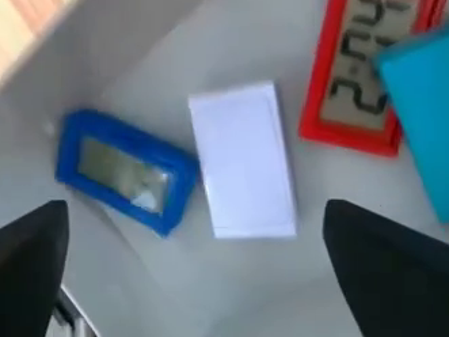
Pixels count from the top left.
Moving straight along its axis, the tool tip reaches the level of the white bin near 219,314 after 7 centimetres.
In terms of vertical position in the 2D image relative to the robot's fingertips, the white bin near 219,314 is further down.
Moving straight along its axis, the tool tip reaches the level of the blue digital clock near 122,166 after 9 centimetres.
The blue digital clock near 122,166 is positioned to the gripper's left.
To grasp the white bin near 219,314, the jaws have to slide right.
